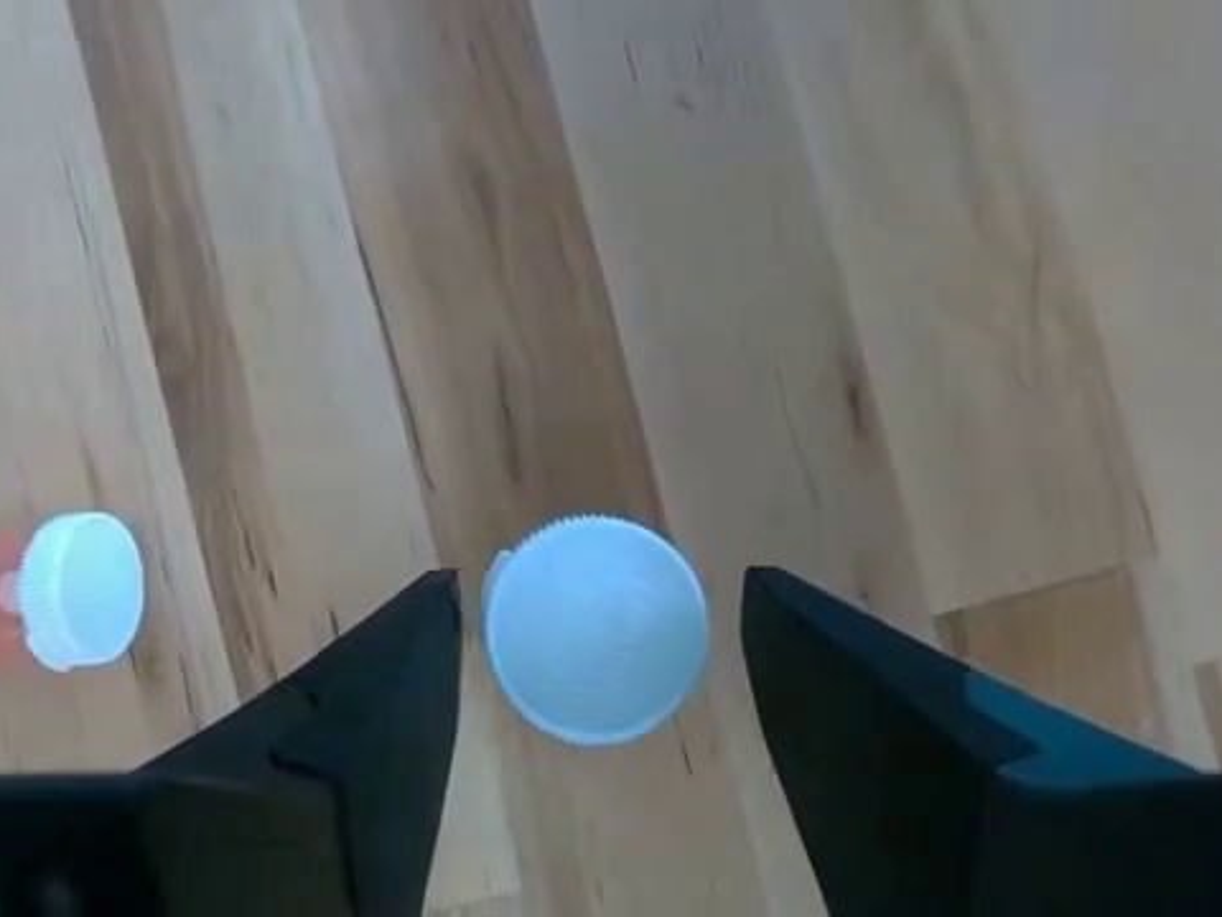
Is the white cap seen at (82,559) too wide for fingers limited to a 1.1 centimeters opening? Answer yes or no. Yes.
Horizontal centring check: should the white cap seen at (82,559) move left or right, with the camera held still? right
